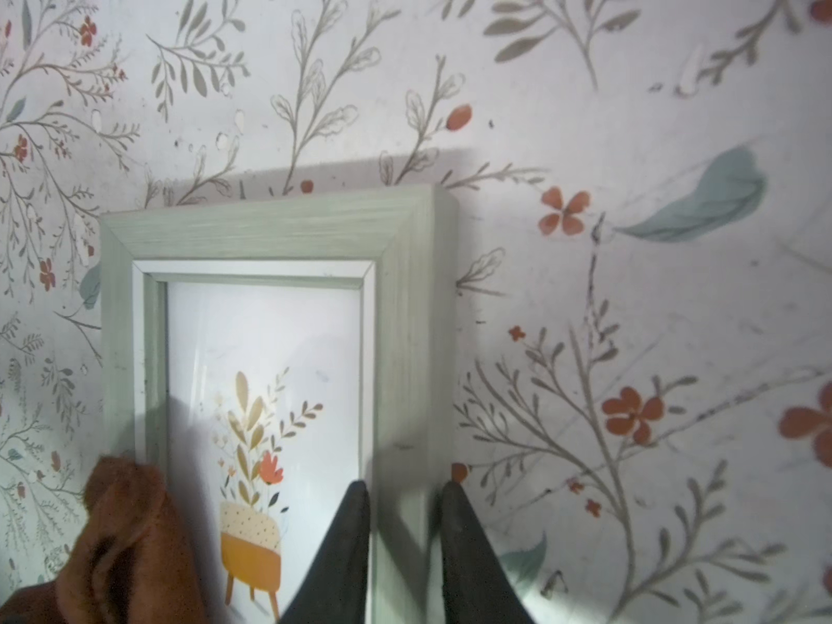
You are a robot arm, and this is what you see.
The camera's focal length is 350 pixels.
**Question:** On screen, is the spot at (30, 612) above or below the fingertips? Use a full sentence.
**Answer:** In the image, the spot at (30, 612) is below the fingertips.

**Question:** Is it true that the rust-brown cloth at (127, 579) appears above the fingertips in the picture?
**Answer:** No.

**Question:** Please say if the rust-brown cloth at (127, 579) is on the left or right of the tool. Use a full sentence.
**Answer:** Aligning the TCP with the rust-brown cloth at (127, 579) requires a shift to the left.

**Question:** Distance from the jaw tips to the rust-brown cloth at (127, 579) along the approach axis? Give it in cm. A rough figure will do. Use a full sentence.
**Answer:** For the fingertips to be even with the rust-brown cloth at (127, 579), the arm must advance 1 centimetre.

